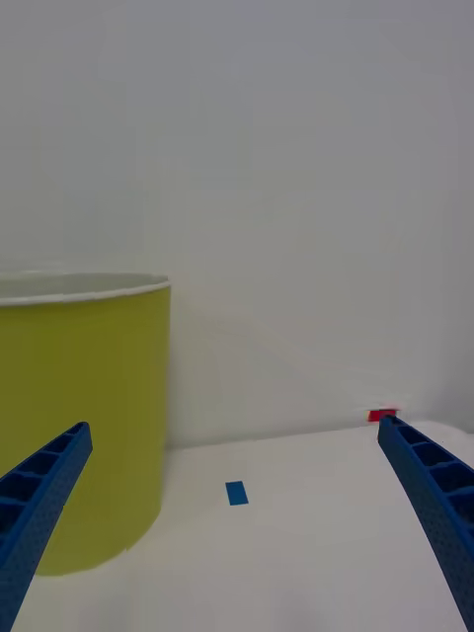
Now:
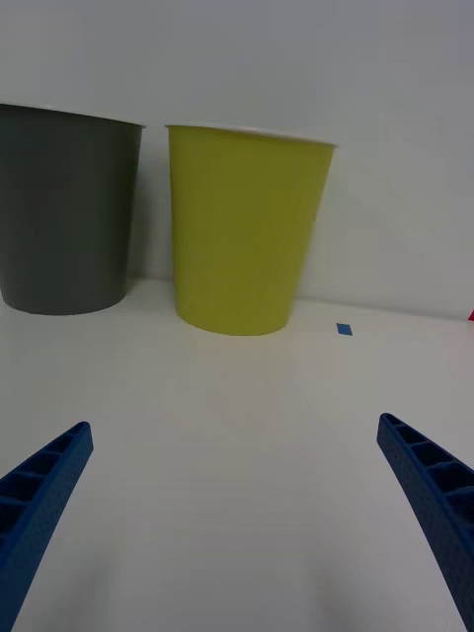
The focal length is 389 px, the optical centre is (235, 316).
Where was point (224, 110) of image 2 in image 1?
[26, 243]
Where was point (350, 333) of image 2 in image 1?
[243, 498]
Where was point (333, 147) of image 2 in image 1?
[168, 288]
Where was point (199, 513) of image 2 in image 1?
out of view
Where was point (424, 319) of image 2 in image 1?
[322, 438]
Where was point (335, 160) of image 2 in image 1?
[182, 283]
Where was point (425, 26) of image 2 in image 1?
[248, 137]
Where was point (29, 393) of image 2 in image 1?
out of view
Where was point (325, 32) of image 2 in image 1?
[138, 146]
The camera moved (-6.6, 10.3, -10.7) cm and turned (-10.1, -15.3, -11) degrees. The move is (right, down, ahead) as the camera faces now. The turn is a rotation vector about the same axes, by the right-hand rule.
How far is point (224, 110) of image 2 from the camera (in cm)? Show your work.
In image 1: (26, 243)
Lens distortion: small
With the camera's turn undone = (26, 243) rotated by (10.1, 15.3, 11) degrees = (160, 151)
Disparity in x = 160 - 224 = -64 px
Pixels from centre = 160 - 235 = -75 px
Depth = (focal length * move right - pixels from centre * move ahead) / disparity = (389 * (-6.6) - (-75) * (-10.7)) / (-64) = (-2567.4 - 802.5) / (-64) = -3369.9 / (-64) = 52.7 cm
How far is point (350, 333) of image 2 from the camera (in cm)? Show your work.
In image 1: (243, 498)
Lens distortion: small
With the camera's turn undone = (243, 498) rotated by (10.1, 15.3, 11) degrees = (318, 432)
Disparity in y = 432 - 333 = 99 px
Pixels from centre = 432 - 316 = 116 px
Depth = (focal length * move down - pixels from centre * move ahead) / disparity = (389 * 10.3 - 116 * (-10.7)) / 99 = (4006.7 - (-1241.2)) / 99 = 5247.9 / 99 = 53.0 cm
